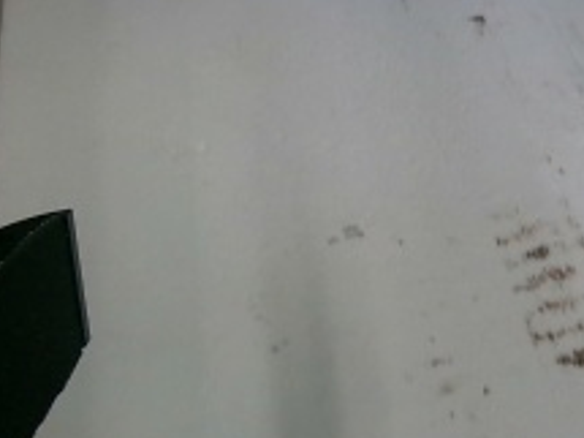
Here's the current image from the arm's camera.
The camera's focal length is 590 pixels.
the smudges @ (x=544, y=276) depth (from camera) (centimeters): 25.2
which nearer point (x=419, y=20) vs point (x=343, y=431): point (x=343, y=431)
real distance point (x=289, y=156) to the smudges @ (x=544, y=276) (centimeters): 12.5
measured depth of point (x=215, y=186) (centimeters): 27.5
spatial distance point (x=134, y=322) to point (x=42, y=178) (centimeters): 8.8
camera range to point (x=289, y=156) (centimeters): 28.1
